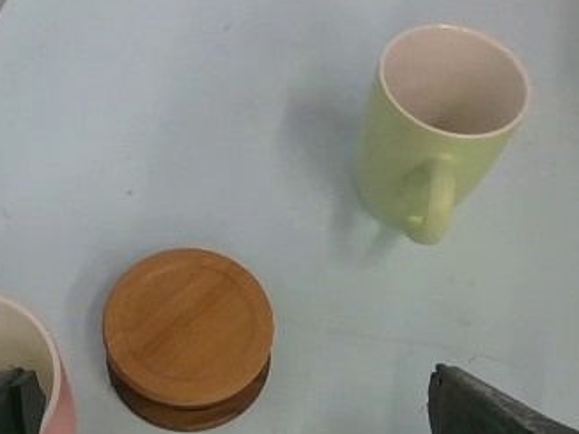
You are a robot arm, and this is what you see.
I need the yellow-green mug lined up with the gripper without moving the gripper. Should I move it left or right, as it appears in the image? left
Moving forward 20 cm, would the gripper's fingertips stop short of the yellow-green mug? yes
